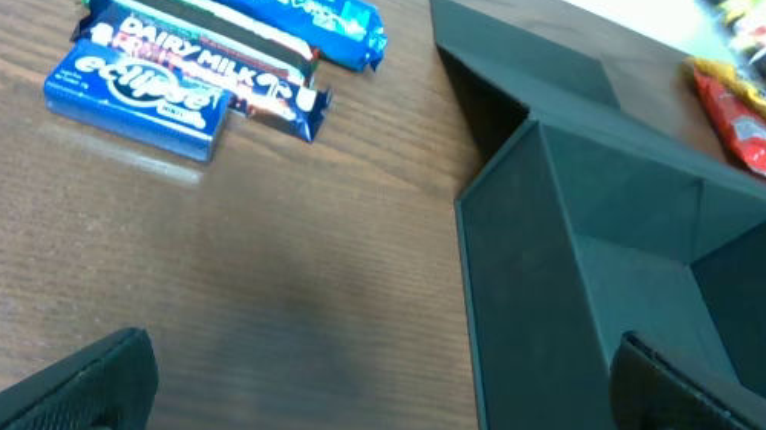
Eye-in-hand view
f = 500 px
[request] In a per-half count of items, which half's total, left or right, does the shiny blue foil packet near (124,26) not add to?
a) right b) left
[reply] a
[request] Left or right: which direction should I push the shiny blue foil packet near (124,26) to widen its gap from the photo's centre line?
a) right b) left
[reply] b
